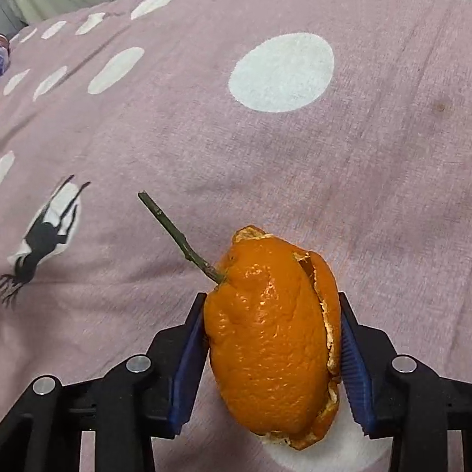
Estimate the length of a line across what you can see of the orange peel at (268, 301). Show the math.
Physical size ≈ 4.4 cm
Opposite edges: (205, 327), (333, 275)
Size in pixels = √((333 - 205)² + (327 - 275)²) = 138 px
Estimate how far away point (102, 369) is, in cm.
13.2
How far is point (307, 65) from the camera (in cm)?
19.3
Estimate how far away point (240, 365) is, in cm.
8.9
